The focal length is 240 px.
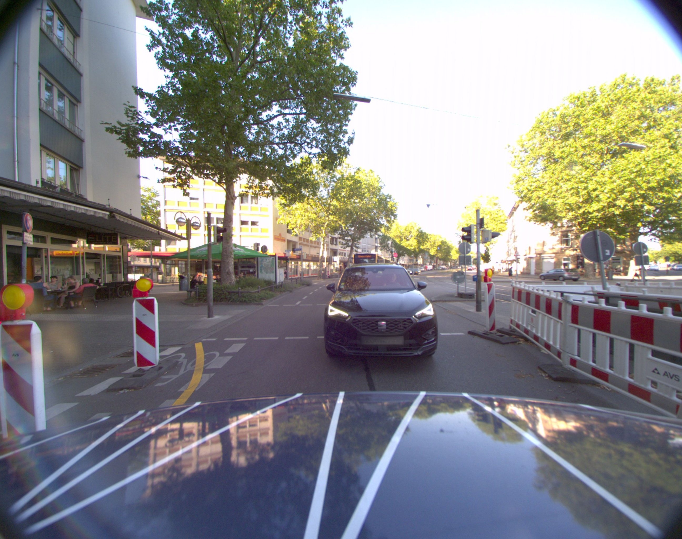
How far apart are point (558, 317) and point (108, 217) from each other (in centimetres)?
1286

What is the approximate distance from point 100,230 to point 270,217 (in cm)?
2126

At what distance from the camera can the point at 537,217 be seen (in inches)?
1111

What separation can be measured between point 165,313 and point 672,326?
12.6 meters

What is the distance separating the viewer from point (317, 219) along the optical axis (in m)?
29.8

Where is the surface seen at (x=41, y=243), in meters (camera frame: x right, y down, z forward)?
(-13.86, -1.30, 11.06)

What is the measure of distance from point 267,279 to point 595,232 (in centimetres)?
3648

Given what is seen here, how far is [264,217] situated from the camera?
3192 centimetres

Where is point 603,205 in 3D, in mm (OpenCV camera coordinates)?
(24652, -6319, 22581)

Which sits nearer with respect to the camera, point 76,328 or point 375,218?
point 76,328

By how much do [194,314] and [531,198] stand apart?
118 feet

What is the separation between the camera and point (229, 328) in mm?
6888

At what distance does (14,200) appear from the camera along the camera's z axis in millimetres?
6031

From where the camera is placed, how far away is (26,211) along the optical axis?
7.61m

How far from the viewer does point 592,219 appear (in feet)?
84.3

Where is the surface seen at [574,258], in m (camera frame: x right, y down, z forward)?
(36.73, -2.09, 37.83)

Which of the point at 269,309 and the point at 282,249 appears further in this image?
the point at 282,249

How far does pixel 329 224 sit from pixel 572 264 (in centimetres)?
3926

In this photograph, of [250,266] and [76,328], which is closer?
[76,328]

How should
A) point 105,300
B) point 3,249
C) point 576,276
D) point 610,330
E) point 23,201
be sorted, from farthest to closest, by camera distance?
point 576,276, point 105,300, point 3,249, point 23,201, point 610,330

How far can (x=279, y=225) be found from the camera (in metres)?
34.1

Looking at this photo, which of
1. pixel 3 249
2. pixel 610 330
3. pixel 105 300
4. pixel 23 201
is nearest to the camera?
pixel 610 330

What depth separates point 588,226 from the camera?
3170 centimetres
